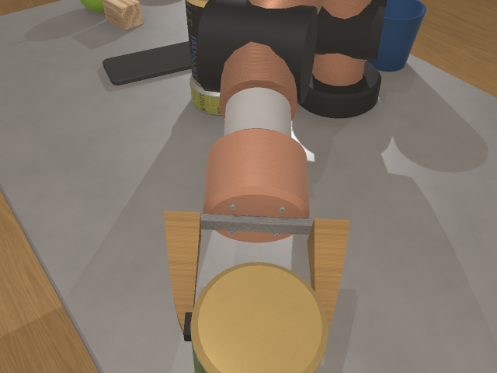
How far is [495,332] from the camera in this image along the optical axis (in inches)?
16.93

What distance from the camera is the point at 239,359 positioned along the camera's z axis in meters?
0.267

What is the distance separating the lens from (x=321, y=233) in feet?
1.173

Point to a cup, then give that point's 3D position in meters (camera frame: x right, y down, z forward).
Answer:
(398, 33), at (0.198, -0.201, 0.691)

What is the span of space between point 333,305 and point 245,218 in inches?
3.31

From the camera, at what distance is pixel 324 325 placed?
0.281 meters

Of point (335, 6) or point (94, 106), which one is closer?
point (335, 6)

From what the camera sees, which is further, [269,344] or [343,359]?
[343,359]

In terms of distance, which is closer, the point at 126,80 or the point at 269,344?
the point at 269,344

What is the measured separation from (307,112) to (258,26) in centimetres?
24.6

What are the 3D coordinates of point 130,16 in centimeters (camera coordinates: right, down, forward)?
(-18.8, -27.0, 83.4)

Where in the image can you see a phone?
(147, 64)

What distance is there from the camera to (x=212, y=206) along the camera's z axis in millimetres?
363

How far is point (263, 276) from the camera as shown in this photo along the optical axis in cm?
29.3

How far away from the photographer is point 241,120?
15.65 inches

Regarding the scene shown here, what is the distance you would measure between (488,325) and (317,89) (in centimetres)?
33.3

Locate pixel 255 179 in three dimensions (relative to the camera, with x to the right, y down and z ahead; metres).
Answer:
(0.005, -0.004, 0.350)

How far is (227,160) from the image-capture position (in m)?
0.367

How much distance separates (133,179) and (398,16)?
1.460ft
